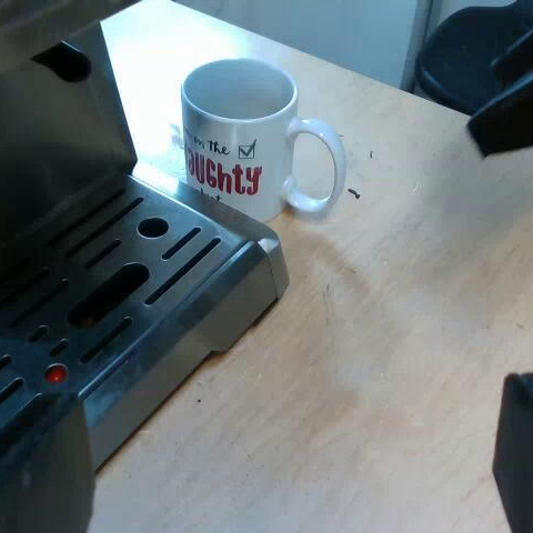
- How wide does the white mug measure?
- 10.7 centimeters
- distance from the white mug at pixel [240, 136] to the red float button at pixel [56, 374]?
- 19.5 centimeters
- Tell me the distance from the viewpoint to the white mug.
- 44.0 centimeters
